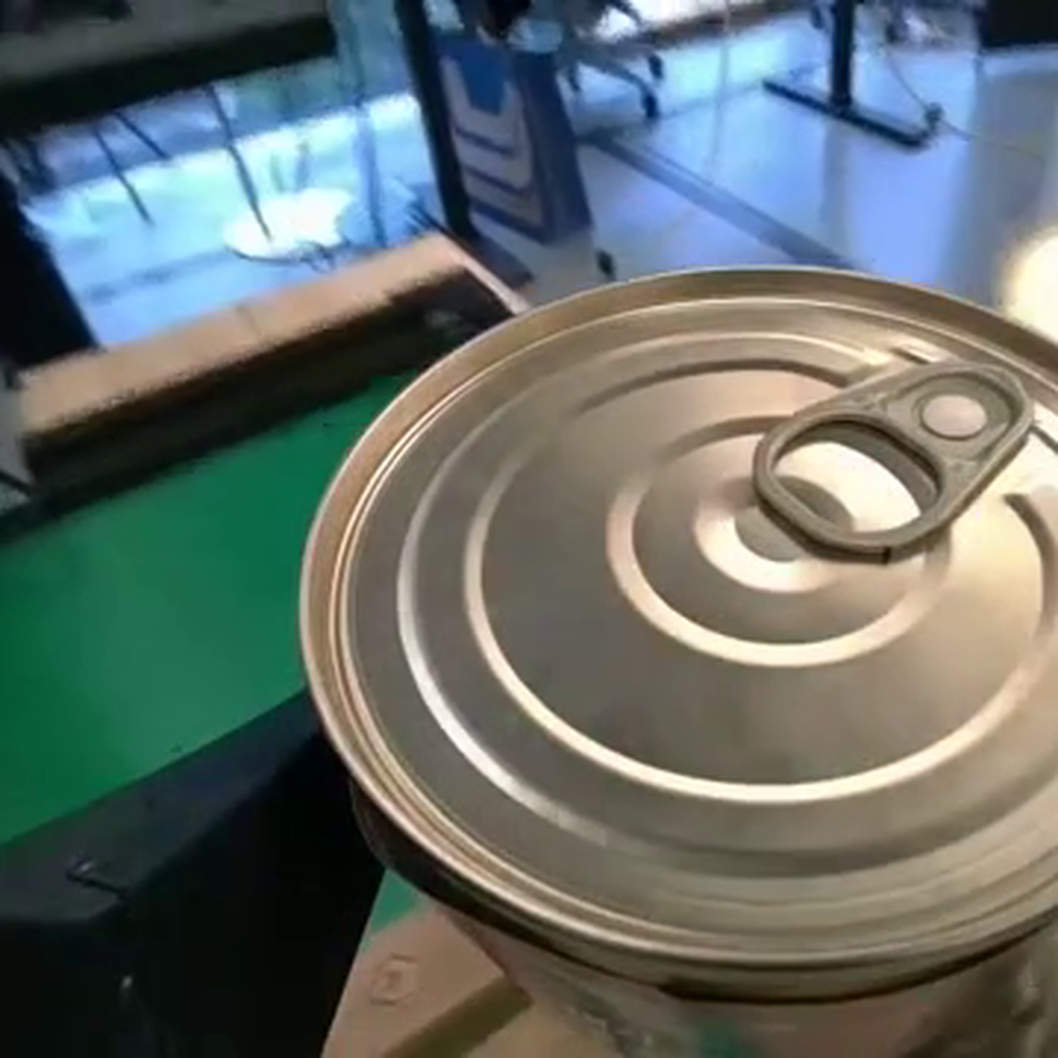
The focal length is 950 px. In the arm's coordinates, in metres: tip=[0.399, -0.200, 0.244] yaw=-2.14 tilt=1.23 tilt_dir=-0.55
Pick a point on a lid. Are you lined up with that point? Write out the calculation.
Lid: pixel (780, 721)
Spot straight below the gripper: (757, 693)
Offset right in the image ≈ 0.000 m
Offset up in the image ≈ -0.022 m
Image right, in the arm's axes = (cos(yaw), sin(yaw)) = (cos(-2.14), sin(-2.14)) = (-0.539, -0.842)
Image up, in the arm's axes = (-sin(yaw), cos(yaw)) = (0.842, -0.539)
Move = offset right · image right + offset up · image up = 0.000 · (-0.539, -0.842) + (-0.022) · (0.842, -0.539) = (-0.019, 0.012) m
Goal = tip + move = (0.399, -0.200) + (-0.019, 0.012) = (0.380, -0.188) m
Length of the move = √((-0.019)² + 0.012²) = 0.022 m
Lined up (within 0.02 m)? 0.022 ≥ 0.02, so no
